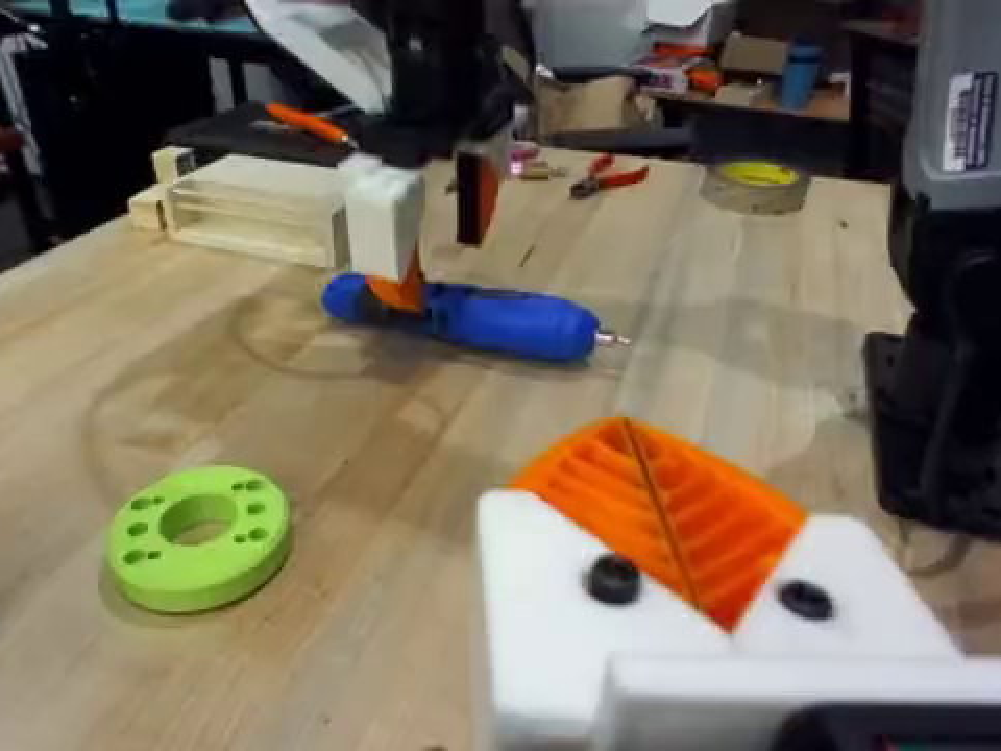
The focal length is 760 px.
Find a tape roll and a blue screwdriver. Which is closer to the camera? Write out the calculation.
Tape roll: at (751, 186), depth: about 76.5 cm
Blue screwdriver: at (524, 324), depth: about 51.5 cm
Comparison: 51.5 < 76.5
Answer: blue screwdriver
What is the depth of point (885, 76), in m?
1.37
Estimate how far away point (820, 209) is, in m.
0.78
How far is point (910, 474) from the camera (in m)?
0.42
